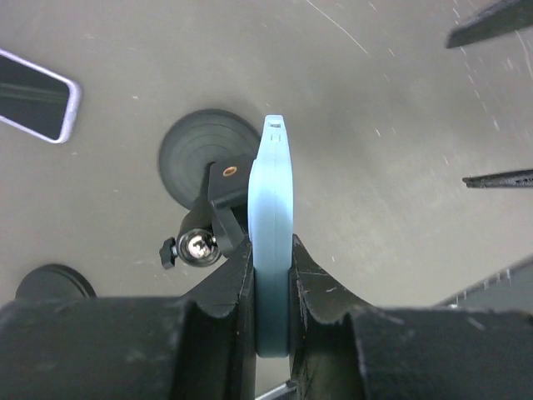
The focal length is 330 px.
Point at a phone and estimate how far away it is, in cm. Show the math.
Pixel: (39, 100)
Edge pixels: (19, 128), (45, 68)
Apparent span = sqrt((45 - 19)^2 + (128 - 68)^2) = 65 px
True span: about 7.8 cm
Distance = focal length * true span / apparent span = 330 * 7.8 / 65 = 39.6 cm
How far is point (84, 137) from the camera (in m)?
0.384
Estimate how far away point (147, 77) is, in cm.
36.1
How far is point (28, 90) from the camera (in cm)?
37.4
